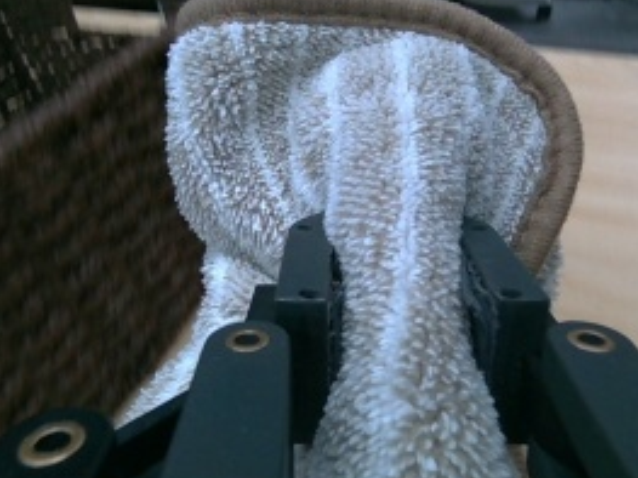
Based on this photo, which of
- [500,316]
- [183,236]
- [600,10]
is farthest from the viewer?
[600,10]

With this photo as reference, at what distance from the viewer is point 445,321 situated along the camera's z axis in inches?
3.17

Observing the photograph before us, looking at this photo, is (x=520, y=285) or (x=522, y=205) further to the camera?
(x=522, y=205)

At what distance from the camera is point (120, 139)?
0.199 metres

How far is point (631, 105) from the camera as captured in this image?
34.4 cm

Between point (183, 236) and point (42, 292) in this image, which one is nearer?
point (42, 292)

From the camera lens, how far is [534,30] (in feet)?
5.624

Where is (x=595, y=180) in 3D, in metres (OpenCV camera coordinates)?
(0.159, -0.033, 0.294)

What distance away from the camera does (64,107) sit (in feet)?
0.579

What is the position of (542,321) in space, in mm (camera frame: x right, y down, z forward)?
(32, 12, 75)

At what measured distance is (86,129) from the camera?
18.5 centimetres

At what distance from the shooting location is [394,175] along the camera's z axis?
0.094 m

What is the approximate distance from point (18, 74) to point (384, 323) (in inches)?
16.28

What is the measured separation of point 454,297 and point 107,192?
0.156 meters

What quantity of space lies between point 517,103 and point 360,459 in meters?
0.091

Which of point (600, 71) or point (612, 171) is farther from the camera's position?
point (600, 71)

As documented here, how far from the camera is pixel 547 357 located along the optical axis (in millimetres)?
70

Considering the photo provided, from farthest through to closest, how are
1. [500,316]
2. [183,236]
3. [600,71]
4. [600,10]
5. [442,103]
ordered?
[600,10] > [600,71] > [183,236] > [442,103] > [500,316]

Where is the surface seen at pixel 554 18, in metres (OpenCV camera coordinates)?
(0.816, -0.765, 1.762)

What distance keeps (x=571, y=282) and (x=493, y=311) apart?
0.195 meters

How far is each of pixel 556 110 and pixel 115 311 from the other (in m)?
0.179

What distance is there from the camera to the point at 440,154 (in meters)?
0.096
